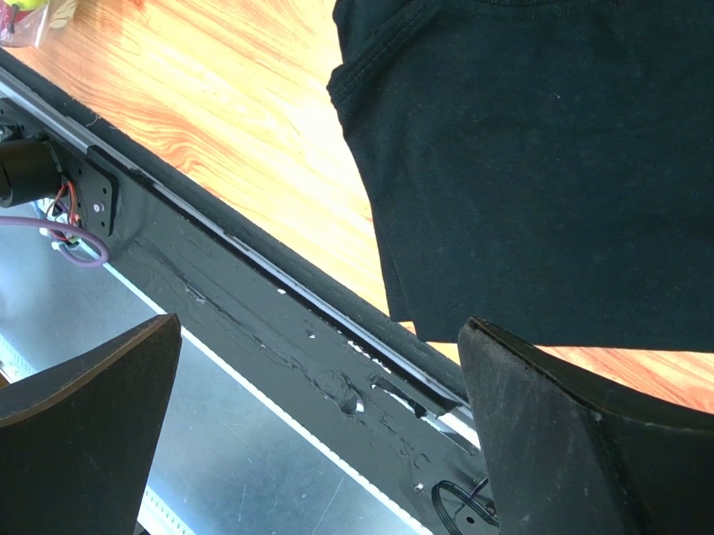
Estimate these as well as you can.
- Which has more distance from the camera: the point at [171, 82] or the point at [491, 183]?
1: the point at [171, 82]
2: the point at [491, 183]
- 1
- What's the difference between how far the black rail at pixel [273, 301] is and how far the point at [458, 42] is from the camera?
1: 6 inches
2: 3 inches
3: 1 inch
4: 2 inches
- 1
- Please tell me the depth of the point at [272, 504] as seen from the camera.
1: 71 inches
2: 38 inches
3: 11 inches
4: 20 inches
- 4
- Depth comparison between the point at [517, 29] and the point at [213, 195]: which is farther?
1: the point at [517, 29]
2: the point at [213, 195]
- 2
- is the camera less than 10 inches away from the point at [46, 198]
1: No
2: Yes
- 1
